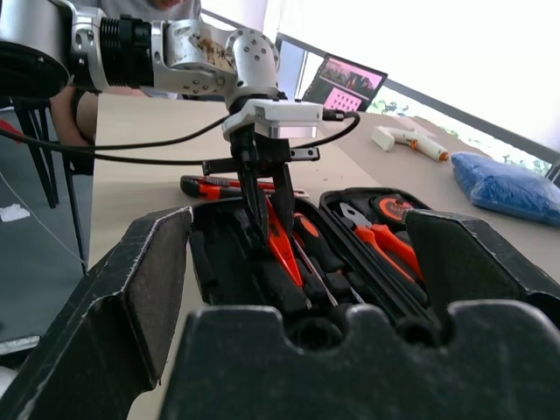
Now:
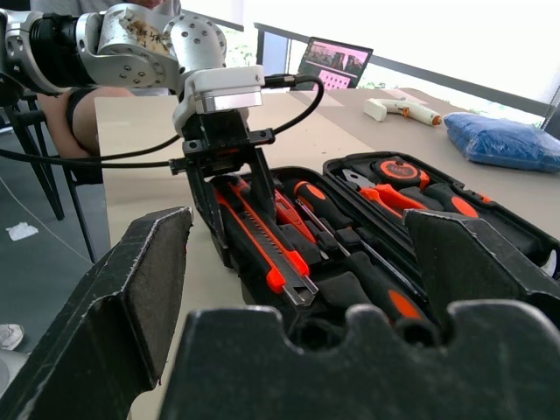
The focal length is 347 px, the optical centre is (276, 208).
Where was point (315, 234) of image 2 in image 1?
[303, 275]
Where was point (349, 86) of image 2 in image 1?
[359, 108]
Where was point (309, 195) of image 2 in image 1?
[301, 229]
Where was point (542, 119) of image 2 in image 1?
[548, 165]
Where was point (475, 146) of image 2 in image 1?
[480, 191]
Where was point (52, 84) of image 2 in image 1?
moved
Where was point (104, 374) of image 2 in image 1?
on the gripper
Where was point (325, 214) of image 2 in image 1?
[316, 253]
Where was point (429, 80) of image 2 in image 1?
[440, 112]
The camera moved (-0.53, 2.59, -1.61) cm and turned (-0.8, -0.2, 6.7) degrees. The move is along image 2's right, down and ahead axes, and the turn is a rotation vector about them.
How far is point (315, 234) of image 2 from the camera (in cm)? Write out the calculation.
Match in image 1: (303, 275)
Lens distortion: small
With the camera's turn undone = (303, 275) rotated by (0.8, 0.2, -6.7) degrees = (311, 266)
Parallax in y = 266 - 234 = 32 px
Pixels from centre = 266 - 208 = 58 px
Depth = (focal length * move down - pixels from centre * move ahead) / parallax = (347 * 2.59 - 58 * (-1.61)) / 32 = (898.73 - (-93.38)) / 32 = 992.11 / 32 = 31.0 cm
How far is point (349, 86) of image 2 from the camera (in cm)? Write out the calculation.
Match in image 1: (359, 108)
Lens distortion: small
With the camera's turn undone = (359, 108) rotated by (0.8, 0.2, -6.7) degrees = (348, 94)
Parallax in y = 94 - 86 = 8 px, too small to triangulate
Depth ≈ 103.7 cm
